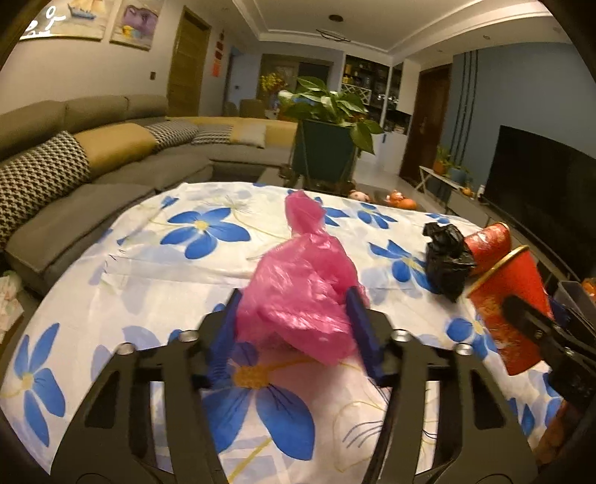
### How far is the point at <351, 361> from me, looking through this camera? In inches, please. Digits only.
6

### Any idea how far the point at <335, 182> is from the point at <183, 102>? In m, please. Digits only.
2.86

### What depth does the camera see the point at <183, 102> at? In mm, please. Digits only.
2318

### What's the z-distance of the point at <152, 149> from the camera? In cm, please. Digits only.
127

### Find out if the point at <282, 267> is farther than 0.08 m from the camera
Yes.

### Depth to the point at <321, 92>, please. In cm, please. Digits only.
45

